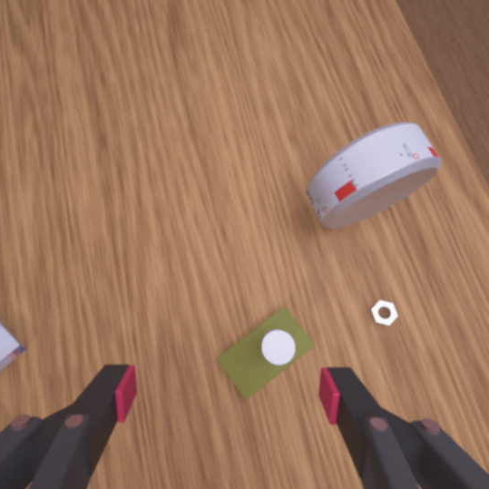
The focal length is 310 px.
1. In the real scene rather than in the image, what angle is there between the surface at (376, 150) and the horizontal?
11 degrees
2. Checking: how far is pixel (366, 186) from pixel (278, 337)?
10.4 cm
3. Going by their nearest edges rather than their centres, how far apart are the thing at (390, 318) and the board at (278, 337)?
5.0 cm
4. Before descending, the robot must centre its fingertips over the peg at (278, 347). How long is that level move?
2.3 cm
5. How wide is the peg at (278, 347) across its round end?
1.8 cm
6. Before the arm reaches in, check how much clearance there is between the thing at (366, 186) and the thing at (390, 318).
6.4 cm
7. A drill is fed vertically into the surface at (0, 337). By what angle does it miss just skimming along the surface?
66 degrees
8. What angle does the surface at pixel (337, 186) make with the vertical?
40 degrees
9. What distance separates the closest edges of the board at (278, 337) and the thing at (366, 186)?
6.8 cm
